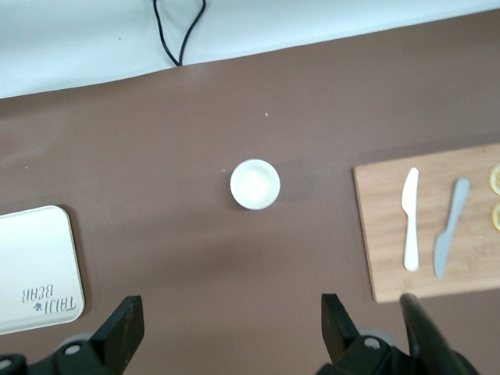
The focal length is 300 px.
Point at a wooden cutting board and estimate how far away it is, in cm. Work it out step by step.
Position in the image: (473, 266)
Endpoints: (426, 155), (446, 294)
Apparent span = √((446 − 426)² + (294 − 155)²) = 140 px
Actual span ≈ 24.0 cm
Distance from the camera = focal length × actual span / apparent span = 300 × 24.0 / 140 = 51.4 cm
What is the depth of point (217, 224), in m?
0.550
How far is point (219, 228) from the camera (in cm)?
55.0
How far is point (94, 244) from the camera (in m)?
0.565
